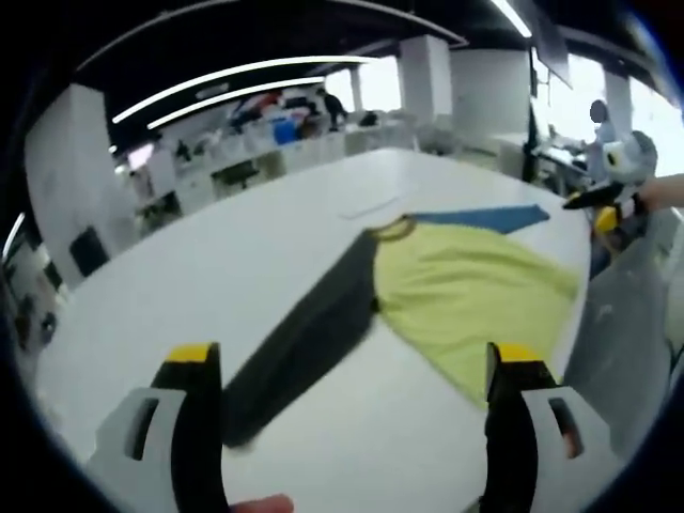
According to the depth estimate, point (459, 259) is 15.9 inches from the camera.
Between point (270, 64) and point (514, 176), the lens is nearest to point (514, 176).
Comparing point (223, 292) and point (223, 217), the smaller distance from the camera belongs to point (223, 292).
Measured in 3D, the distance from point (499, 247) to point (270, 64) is 218.3 inches.
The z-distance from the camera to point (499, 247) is 15.7 inches.
